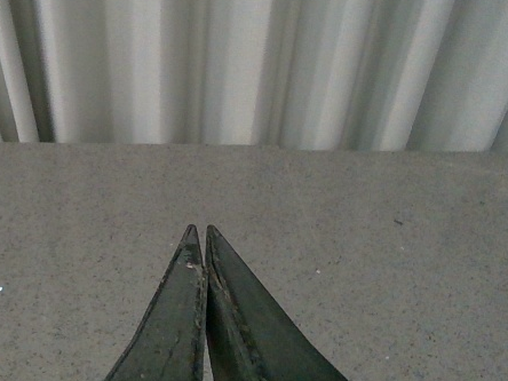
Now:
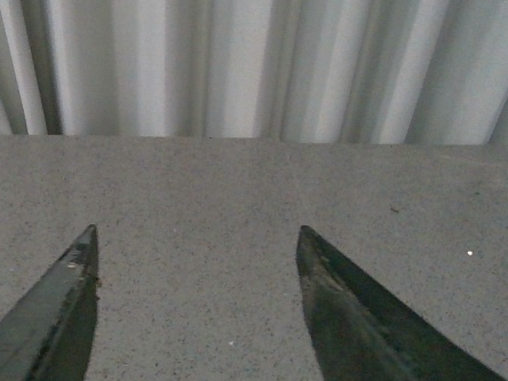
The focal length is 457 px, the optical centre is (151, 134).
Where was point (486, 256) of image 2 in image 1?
[494, 271]
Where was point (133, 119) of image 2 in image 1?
[127, 125]
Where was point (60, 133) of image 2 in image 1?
[51, 140]
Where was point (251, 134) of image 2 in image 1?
[249, 141]
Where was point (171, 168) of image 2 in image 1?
[166, 178]
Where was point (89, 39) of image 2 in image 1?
[82, 44]
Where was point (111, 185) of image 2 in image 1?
[105, 196]
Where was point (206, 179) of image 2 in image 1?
[203, 189]
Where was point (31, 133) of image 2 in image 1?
[22, 140]
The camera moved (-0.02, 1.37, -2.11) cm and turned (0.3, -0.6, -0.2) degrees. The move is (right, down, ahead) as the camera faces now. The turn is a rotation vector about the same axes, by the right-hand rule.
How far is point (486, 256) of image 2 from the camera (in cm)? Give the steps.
Match in image 1: (494, 271)
Lens distortion: small
With the camera's turn undone = (494, 271) rotated by (-0.3, 0.6, 0.2) degrees = (502, 276)
Parallax in y = 276 - 256 = 20 px
Pixels from centre = 276 - 134 = 142 px
Depth = (focal length * move down - pixels from centre * move ahead) / parallax = (457 * 1.37 - 142 * (-2.11)) / 20 = (626.09 - (-299.62)) / 20 = 925.71 / 20 = 46.3 cm
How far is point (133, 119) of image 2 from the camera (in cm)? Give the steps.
Match in image 1: (127, 125)
Lens distortion: small
With the camera's turn undone = (127, 125) rotated by (-0.3, 0.6, 0.2) degrees = (132, 127)
Parallax in y = 127 - 119 = 8 px, too small to triangulate
Estimated depth ~ 72.1 cm
